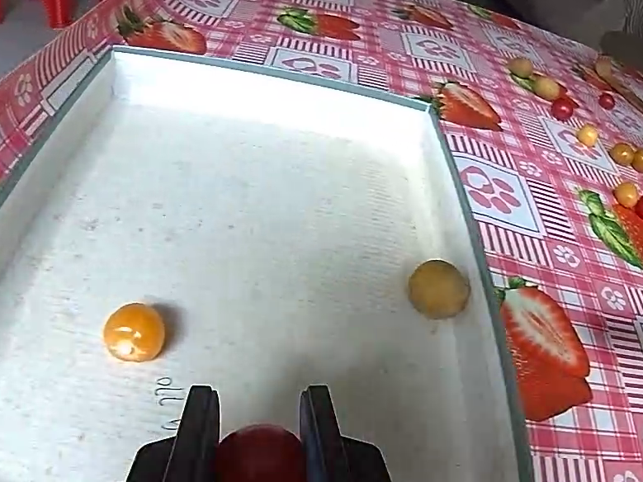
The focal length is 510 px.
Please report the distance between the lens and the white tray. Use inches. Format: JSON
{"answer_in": 10}
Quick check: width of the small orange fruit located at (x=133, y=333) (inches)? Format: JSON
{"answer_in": 1}
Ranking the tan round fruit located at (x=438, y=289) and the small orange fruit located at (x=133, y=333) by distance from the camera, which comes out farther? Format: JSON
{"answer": "tan round fruit"}
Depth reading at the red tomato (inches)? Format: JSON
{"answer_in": 4}
